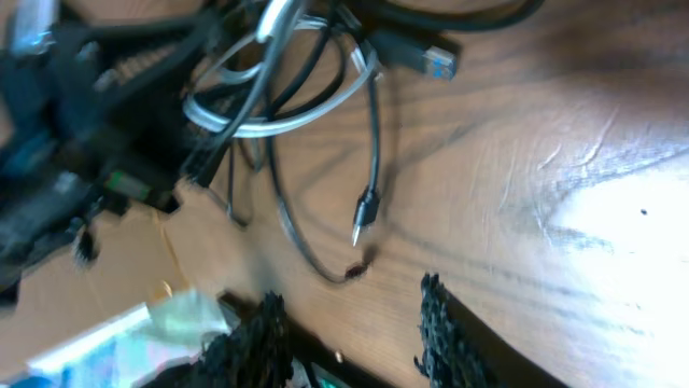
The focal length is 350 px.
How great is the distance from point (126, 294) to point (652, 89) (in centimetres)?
98.7

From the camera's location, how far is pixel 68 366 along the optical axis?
30.08 inches

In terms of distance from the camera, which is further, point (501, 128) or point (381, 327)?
point (381, 327)

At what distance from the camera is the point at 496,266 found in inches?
6.58

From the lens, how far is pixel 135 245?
839 mm

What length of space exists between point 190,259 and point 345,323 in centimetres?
56.4

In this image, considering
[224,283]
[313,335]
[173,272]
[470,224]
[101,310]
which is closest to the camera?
[470,224]

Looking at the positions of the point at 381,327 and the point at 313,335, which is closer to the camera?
the point at 381,327

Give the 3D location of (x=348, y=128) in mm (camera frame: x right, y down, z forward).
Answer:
(4, -39, 213)

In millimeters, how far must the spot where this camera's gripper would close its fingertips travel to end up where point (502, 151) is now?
98

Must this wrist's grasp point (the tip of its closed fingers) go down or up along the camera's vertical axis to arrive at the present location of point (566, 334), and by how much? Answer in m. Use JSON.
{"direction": "down", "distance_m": 0.027}

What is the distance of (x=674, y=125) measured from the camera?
4.02 inches

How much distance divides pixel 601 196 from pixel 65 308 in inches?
38.46

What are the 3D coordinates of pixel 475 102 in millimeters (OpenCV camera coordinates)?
(56, -37, 146)

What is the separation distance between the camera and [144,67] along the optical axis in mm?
161

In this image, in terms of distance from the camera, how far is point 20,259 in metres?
0.17

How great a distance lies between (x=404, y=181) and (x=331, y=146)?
0.06 m

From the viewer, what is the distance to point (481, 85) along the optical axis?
0.14 metres

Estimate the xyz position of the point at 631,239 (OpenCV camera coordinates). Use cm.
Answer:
(10.1, 1.6, 12.0)

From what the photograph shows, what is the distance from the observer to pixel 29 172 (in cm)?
15.7

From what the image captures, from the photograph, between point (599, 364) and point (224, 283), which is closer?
point (599, 364)

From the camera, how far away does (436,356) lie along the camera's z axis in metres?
0.07

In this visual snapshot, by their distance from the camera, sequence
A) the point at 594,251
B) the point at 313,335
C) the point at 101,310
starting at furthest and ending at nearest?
the point at 101,310 > the point at 313,335 > the point at 594,251

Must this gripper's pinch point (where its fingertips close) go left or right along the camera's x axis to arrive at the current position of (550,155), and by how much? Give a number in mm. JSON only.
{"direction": "right", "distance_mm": 79}

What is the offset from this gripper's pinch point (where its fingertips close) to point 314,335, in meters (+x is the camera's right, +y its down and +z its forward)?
(-0.028, 0.119, 0.280)

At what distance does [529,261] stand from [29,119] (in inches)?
8.72

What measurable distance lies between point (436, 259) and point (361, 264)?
0.242 feet
